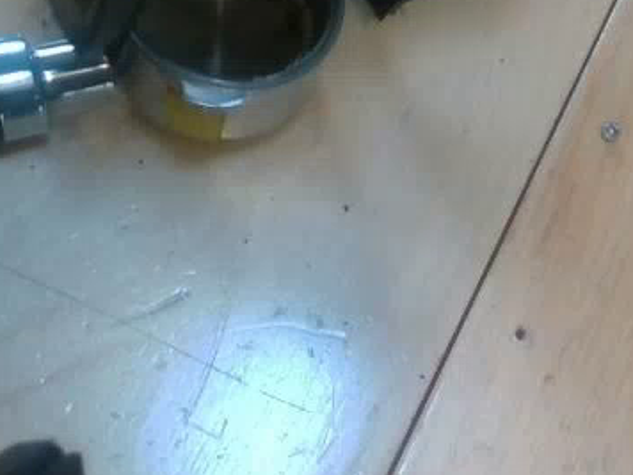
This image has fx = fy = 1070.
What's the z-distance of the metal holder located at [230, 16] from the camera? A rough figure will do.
Close to 0.31 metres.

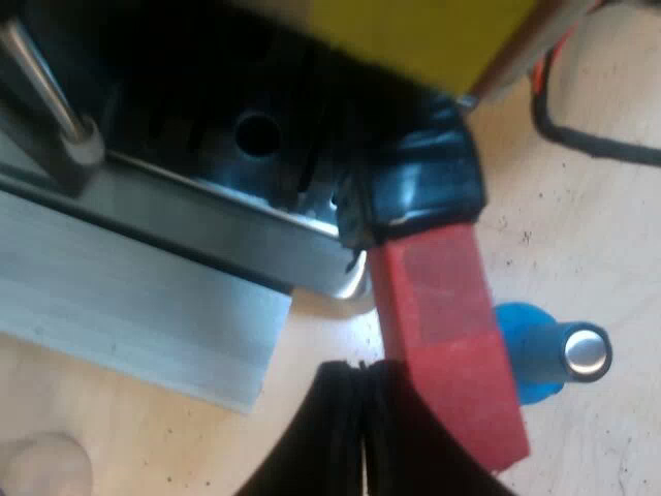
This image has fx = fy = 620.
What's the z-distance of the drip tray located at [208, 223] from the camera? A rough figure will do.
Close to 0.25 metres.

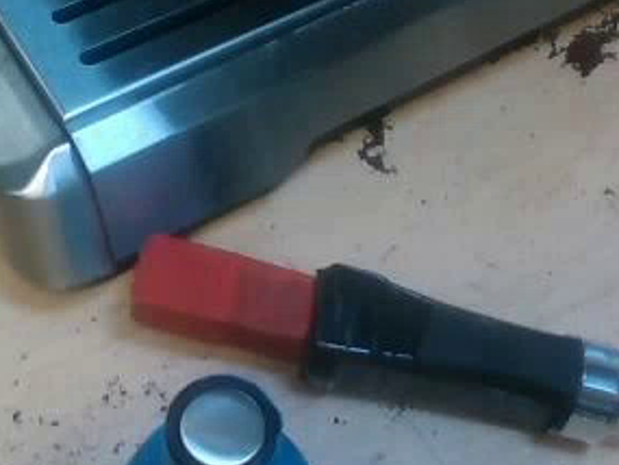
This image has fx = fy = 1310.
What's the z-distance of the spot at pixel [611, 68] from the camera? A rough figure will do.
Close to 0.42 metres.

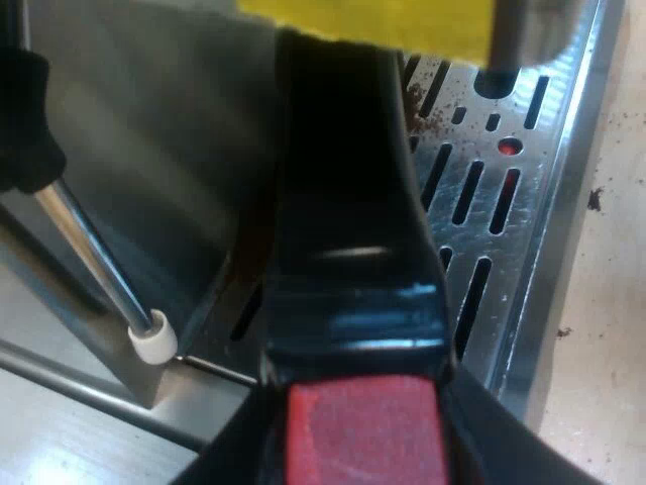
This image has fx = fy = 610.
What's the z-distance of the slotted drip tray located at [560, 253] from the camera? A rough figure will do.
Close to 0.25 metres.

